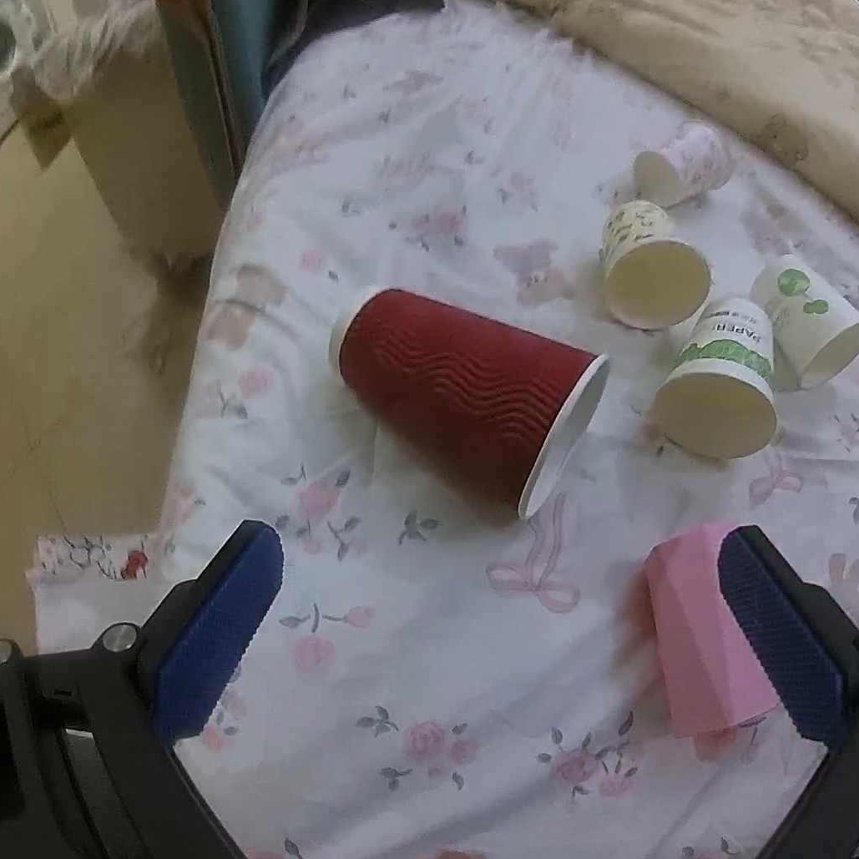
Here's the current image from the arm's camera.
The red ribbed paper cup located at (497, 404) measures 71 millimeters across.
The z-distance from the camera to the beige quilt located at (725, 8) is 596 millimeters.
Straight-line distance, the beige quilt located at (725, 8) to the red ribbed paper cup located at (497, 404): 794 millimeters.
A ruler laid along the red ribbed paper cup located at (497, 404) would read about 141 millimeters.
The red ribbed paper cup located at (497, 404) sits 213 millimeters from the camera.
